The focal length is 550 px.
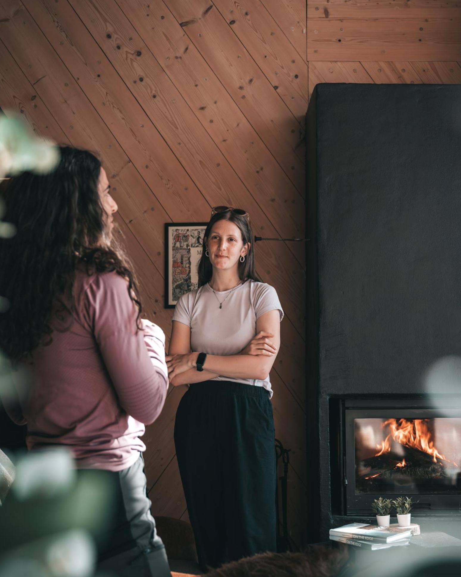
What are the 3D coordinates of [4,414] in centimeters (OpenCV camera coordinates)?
(-120, 67, 290)

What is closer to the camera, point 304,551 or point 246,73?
point 304,551

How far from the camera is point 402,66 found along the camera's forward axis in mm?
3375

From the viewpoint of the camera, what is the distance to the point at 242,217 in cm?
249

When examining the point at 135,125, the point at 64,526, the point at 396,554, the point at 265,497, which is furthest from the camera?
the point at 135,125

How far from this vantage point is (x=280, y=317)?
237 centimetres

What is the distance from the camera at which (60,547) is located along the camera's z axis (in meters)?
0.92

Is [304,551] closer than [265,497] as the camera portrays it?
Yes

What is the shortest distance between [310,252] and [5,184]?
218 centimetres

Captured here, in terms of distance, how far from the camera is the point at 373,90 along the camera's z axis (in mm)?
2904

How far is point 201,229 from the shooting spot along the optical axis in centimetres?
323

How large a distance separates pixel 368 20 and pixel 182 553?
10.5 feet

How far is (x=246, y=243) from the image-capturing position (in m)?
2.47

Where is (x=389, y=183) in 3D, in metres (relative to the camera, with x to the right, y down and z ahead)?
(0.83, -0.55, 2.86)

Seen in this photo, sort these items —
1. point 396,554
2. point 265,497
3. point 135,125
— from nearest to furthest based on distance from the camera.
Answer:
point 396,554, point 265,497, point 135,125

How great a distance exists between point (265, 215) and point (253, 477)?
161cm

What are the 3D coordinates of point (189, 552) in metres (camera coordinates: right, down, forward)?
(-0.19, 1.24, 2.59)

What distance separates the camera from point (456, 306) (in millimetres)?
2790

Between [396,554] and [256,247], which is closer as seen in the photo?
[396,554]

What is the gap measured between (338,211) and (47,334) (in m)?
2.09

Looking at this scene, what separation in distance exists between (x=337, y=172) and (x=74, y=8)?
195 centimetres

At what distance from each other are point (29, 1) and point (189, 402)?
270 centimetres

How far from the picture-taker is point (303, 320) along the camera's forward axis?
126 inches
